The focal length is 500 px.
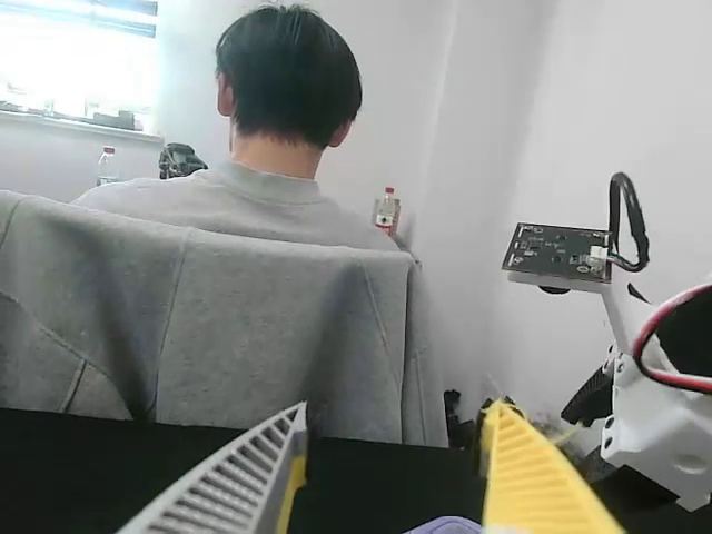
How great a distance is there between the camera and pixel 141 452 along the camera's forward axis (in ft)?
1.536

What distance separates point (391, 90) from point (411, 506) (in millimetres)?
1785

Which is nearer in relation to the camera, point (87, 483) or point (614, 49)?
point (87, 483)

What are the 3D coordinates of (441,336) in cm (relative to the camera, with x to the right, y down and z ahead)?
(37.1, 28.1, 192.3)

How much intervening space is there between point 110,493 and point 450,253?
5.255ft

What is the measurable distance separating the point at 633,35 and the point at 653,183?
446 millimetres

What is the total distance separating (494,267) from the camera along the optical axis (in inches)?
71.96

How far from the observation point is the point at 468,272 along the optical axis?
6.134 ft

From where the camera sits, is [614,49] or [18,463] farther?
[614,49]

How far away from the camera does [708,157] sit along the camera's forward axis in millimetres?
991

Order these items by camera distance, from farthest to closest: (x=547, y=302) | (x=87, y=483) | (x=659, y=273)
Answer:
1. (x=547, y=302)
2. (x=659, y=273)
3. (x=87, y=483)

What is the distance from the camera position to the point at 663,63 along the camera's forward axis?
1174 millimetres

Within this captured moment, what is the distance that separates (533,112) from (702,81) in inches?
29.08

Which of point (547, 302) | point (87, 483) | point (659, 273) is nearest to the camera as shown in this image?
point (87, 483)

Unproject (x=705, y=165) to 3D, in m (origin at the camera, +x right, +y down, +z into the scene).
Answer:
(0.711, -0.191, 0.994)

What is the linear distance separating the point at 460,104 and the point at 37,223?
5.277ft

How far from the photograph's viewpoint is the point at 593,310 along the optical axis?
127.9 cm

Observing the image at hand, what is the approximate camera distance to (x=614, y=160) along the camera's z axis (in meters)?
1.303

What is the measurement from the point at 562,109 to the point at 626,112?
35.8 cm

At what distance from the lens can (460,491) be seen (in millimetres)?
467

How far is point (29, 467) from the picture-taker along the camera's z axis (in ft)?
1.410

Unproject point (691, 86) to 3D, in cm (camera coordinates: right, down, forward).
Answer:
(73.6, -37.3, 106.9)

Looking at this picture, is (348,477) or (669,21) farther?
(669,21)
